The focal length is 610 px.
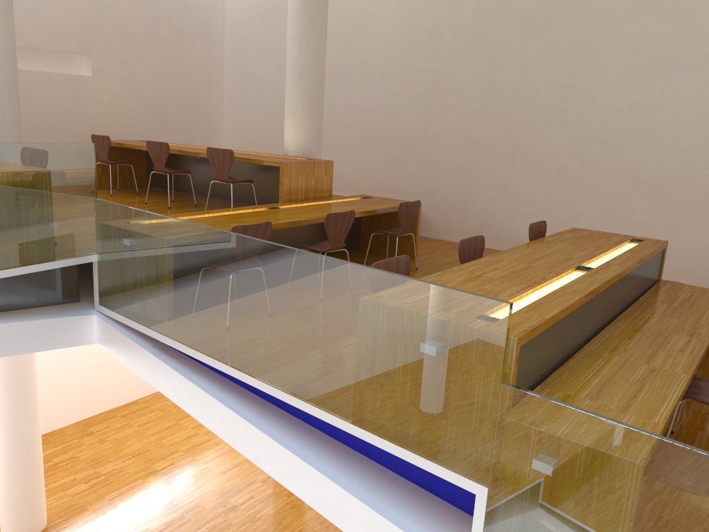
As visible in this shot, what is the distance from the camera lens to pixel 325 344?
117 inches

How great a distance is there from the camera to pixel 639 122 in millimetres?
6213

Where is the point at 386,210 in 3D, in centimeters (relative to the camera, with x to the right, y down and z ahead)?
(30, -53, 589)

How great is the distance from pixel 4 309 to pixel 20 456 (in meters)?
2.69

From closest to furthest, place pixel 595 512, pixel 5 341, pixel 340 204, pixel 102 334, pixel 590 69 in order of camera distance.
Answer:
pixel 595 512 < pixel 5 341 < pixel 102 334 < pixel 340 204 < pixel 590 69

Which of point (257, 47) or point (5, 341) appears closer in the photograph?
point (5, 341)

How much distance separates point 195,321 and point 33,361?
3.28 metres

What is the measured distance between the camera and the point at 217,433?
3.58 metres

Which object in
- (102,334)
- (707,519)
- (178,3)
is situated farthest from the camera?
(178,3)

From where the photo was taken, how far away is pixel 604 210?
6.54 m

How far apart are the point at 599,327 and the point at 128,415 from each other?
7329 mm

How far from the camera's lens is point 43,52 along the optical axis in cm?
756

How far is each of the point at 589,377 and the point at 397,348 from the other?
959 mm

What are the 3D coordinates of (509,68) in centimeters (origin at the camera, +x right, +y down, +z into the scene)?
(175, -222, 691)

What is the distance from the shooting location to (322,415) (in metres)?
3.04

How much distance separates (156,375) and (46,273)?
117cm

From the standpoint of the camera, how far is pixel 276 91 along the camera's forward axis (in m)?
9.01

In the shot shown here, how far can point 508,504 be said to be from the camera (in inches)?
94.8

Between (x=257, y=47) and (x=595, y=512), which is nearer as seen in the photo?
(x=595, y=512)

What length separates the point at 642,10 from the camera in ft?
19.8

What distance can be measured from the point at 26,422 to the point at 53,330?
248cm

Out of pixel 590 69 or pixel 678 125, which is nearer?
pixel 678 125

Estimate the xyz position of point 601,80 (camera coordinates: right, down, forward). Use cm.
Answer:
(256, -193, 636)
